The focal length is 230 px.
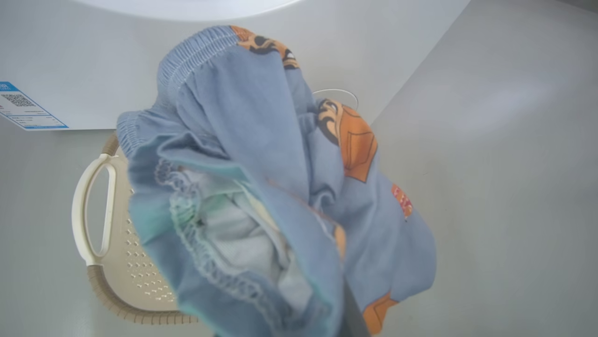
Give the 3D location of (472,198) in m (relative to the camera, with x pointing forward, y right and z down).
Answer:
(0.434, 0.337, 0.068)

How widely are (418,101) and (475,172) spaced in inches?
7.33

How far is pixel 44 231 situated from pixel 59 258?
0.155 feet

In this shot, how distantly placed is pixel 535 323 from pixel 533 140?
0.396m

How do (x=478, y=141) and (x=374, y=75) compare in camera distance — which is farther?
(x=478, y=141)

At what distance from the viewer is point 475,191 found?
1.447ft

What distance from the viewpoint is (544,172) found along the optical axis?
0.489 meters

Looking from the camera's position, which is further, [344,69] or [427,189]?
[427,189]

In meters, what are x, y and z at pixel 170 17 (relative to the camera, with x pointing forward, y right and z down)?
(0.205, -0.117, -0.134)

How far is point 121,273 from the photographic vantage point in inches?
9.04

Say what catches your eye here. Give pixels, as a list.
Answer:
- clothes (261, 154)

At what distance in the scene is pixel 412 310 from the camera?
13.74 inches

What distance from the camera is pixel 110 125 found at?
348mm

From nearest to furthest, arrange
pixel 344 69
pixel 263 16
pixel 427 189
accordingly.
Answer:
pixel 263 16
pixel 344 69
pixel 427 189

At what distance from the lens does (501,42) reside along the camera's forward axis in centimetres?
65.7

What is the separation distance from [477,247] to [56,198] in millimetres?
700

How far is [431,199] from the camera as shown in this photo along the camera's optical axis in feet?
1.376

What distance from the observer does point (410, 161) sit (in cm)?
44.0
